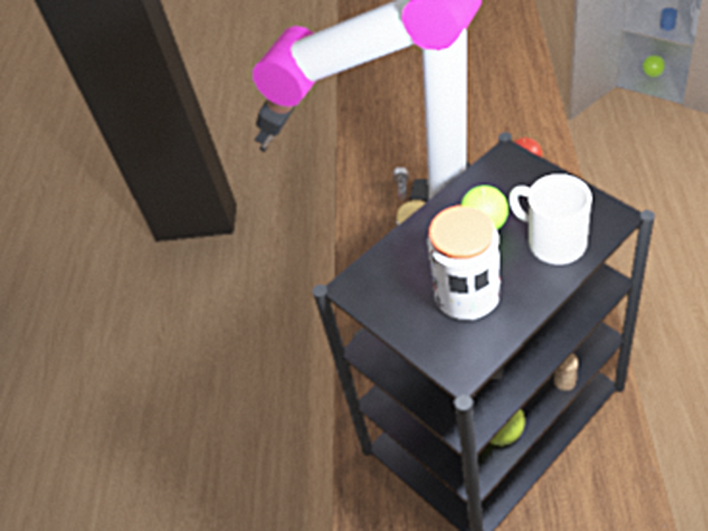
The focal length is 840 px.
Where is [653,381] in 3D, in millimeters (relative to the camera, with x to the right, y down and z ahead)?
(850, 331, 2328)

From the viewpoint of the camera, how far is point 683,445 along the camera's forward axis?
7.212 feet

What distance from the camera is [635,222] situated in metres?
1.184

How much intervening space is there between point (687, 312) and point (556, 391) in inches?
49.21

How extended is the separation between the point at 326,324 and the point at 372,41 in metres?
0.421

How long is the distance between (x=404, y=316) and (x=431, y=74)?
1.235ft

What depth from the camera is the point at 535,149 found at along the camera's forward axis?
1908mm

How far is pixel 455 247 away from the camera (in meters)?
1.027

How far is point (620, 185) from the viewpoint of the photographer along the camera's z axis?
280.7 cm

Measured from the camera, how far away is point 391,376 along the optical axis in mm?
1277

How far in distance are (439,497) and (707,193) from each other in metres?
1.747

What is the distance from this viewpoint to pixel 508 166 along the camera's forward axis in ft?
4.242

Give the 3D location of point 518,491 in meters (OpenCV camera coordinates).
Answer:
(0.289, 0.394, 1.465)

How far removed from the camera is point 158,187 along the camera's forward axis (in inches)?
108.42

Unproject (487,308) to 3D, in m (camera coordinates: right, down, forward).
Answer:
(0.180, 0.058, 1.113)

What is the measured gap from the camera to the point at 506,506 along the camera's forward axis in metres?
1.452
